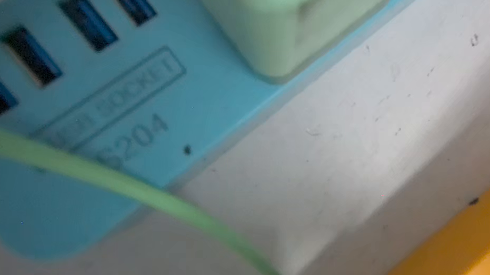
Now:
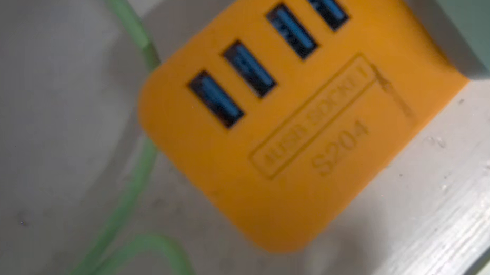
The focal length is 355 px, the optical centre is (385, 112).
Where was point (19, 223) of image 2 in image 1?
out of view
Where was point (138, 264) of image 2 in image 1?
out of view
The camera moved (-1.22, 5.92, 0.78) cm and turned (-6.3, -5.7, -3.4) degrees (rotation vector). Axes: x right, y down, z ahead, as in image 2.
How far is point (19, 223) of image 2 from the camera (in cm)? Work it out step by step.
Match in image 1: out of view, so can't triangulate
Depth by eye ~ 9.6 cm
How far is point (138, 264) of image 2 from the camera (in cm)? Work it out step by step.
Match in image 1: out of view, so can't triangulate
Depth by eye ~ 10.3 cm
